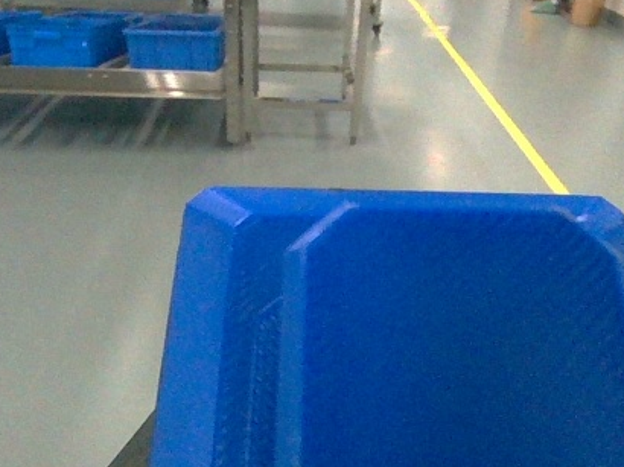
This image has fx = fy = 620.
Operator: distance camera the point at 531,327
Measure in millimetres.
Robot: Around 64 millimetres.
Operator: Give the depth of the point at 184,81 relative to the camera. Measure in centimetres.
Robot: Its depth is about 238.2 centimetres.
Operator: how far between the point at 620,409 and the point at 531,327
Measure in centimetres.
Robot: I get 1.2 centimetres.
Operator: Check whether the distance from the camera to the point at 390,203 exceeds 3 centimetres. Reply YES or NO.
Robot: YES
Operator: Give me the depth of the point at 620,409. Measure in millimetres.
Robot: I'd say 62 millimetres.
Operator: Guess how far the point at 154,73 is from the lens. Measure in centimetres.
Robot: Roughly 236.1 centimetres from the viewpoint.
